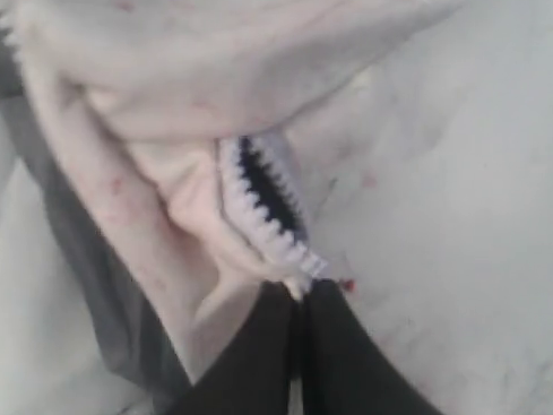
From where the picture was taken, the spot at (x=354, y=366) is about 8.4 cm away.
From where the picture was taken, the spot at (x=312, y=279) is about 11.5 cm away.
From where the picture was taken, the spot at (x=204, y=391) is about 7.7 cm away.
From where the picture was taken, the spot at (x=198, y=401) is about 7.4 cm away.
